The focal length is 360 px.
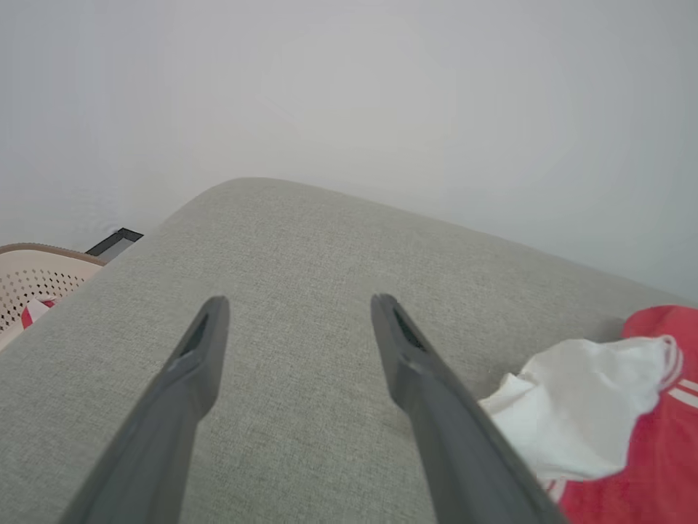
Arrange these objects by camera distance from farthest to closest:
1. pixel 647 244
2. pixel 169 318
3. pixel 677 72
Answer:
pixel 647 244 → pixel 677 72 → pixel 169 318

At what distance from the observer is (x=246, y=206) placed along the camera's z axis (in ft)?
1.301

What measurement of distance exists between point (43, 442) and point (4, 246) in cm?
53.6

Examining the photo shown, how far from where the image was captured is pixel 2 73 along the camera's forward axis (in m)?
0.450

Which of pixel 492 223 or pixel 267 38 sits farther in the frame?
pixel 492 223

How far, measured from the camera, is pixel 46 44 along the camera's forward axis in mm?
515

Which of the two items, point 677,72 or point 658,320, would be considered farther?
point 677,72

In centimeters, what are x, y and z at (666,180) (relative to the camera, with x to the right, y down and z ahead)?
(46.0, -11.9, 55.3)

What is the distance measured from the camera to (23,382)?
0.196 m

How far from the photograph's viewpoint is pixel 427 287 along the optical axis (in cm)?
32.9

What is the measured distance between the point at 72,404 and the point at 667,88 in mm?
720

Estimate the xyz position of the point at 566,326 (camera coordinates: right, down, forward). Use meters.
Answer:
(0.181, 0.054, 0.320)

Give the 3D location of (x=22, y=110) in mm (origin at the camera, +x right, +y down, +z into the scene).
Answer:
(-534, -249, 501)

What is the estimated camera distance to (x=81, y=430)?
184 millimetres

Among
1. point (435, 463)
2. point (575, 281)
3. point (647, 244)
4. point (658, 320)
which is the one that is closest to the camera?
point (435, 463)

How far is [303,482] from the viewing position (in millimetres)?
192

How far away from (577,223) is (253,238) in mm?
528

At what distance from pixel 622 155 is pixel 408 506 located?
1.877 ft

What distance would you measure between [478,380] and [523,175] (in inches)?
16.62

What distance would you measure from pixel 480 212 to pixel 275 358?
48.2cm

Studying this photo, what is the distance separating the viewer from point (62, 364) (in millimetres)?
210

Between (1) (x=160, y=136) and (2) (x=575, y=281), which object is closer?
(2) (x=575, y=281)

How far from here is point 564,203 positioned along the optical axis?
1.940 ft
